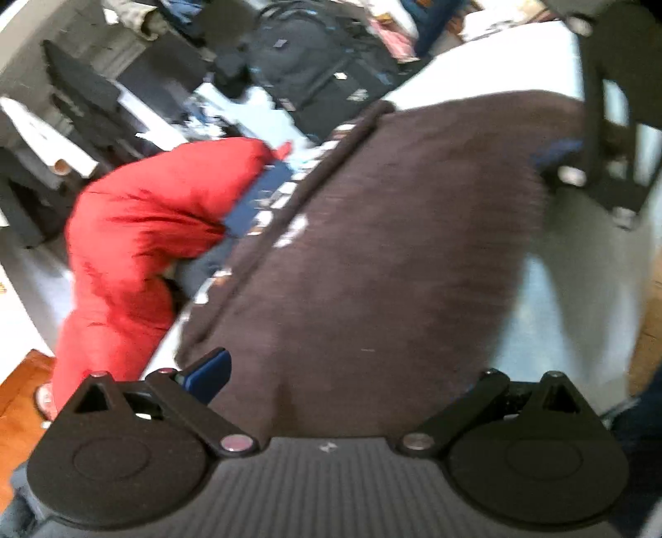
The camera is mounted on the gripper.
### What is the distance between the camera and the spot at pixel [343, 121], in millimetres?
709

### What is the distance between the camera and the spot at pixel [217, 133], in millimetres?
1668

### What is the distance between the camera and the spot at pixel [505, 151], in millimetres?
170

